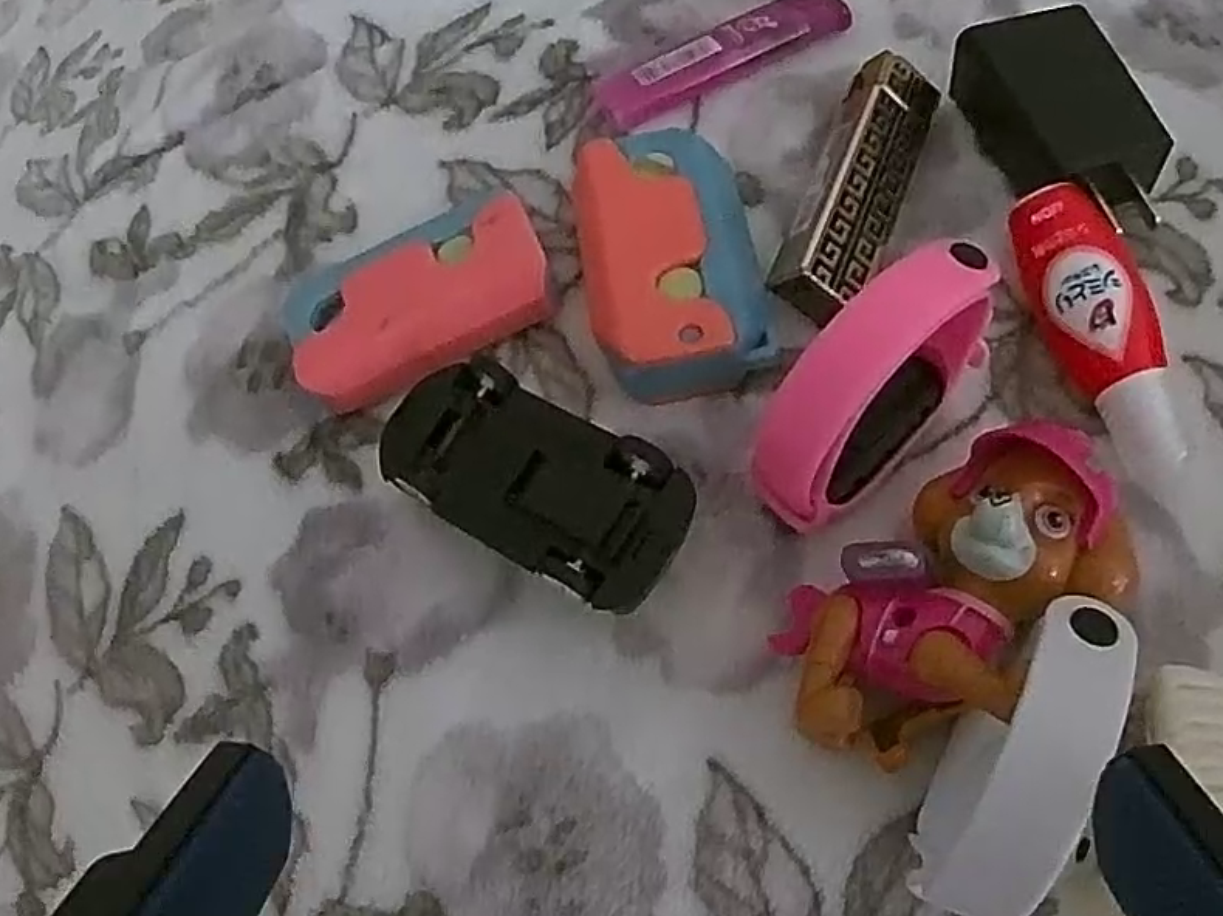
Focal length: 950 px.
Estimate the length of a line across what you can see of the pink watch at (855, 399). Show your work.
Actual size ≈ 7.0 cm
Endpoints: (766, 505), (983, 248)
Size in pixels = √((983 − 766)² + (505 − 248)²) = 336 px
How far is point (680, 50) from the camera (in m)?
0.26
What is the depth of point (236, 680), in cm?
21.9
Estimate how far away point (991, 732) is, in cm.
16.1
